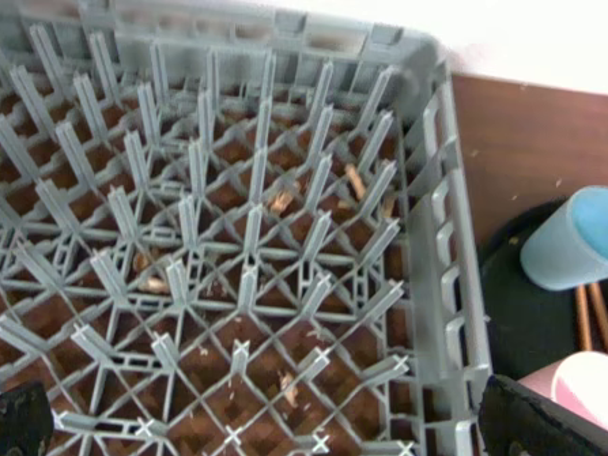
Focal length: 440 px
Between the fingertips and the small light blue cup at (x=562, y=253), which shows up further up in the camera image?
The small light blue cup at (x=562, y=253) is further up in the camera image.
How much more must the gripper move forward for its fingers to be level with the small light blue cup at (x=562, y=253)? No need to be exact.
Still 266 millimeters.
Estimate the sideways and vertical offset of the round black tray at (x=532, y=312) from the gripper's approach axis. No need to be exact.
The gripper should go 250 millimeters right and 167 millimeters down.
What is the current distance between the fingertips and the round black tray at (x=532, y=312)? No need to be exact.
I'd put it at 408 millimeters.
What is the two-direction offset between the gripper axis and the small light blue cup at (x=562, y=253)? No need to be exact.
You'd move 253 millimeters right and 100 millimeters down.
